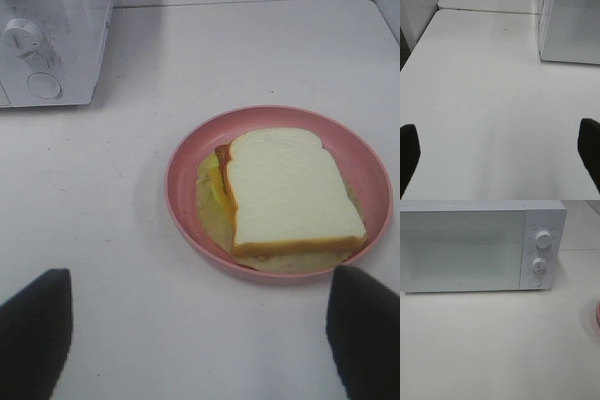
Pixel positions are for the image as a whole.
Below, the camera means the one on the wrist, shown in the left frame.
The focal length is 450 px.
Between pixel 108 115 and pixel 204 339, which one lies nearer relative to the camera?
pixel 204 339

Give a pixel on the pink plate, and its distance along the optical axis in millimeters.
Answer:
(183, 187), 442 millimeters

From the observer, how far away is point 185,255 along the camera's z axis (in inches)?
16.14

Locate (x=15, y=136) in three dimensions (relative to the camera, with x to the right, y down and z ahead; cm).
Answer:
(-21.2, -7.3, 51.3)

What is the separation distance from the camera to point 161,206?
17.51 inches

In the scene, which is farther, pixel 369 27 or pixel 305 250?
pixel 369 27

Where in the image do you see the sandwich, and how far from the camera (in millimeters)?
(289, 197), 385 millimeters

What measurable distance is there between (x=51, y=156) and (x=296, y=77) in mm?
317

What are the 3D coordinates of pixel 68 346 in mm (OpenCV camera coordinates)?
(-34, 38, 119)

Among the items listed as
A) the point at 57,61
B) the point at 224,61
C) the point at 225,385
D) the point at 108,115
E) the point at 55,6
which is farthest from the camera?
the point at 224,61

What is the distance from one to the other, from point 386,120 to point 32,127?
0.41 meters

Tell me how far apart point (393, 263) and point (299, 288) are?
0.290ft

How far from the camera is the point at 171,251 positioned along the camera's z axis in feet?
1.35

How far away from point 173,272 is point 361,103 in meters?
0.31

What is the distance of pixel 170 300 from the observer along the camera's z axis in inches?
15.09

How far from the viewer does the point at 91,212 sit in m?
0.44

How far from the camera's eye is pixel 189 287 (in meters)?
0.39

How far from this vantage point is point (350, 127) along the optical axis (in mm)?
508

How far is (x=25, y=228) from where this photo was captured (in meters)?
0.43
